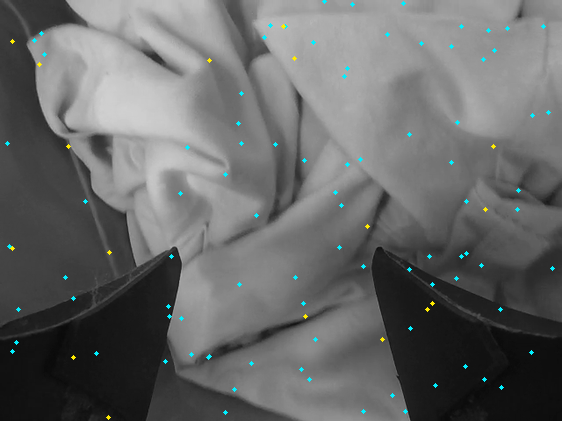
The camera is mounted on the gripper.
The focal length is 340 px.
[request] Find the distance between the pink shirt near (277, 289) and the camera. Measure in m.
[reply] 0.156
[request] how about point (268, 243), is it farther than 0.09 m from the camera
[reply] Yes
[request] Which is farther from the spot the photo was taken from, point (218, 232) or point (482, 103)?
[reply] point (218, 232)
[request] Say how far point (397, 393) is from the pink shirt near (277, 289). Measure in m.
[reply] 0.070
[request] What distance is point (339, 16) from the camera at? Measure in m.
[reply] 0.133
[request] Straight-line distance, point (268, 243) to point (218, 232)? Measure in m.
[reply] 0.021
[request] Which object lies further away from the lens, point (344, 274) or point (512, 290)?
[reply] point (344, 274)
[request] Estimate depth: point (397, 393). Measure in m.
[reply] 0.151
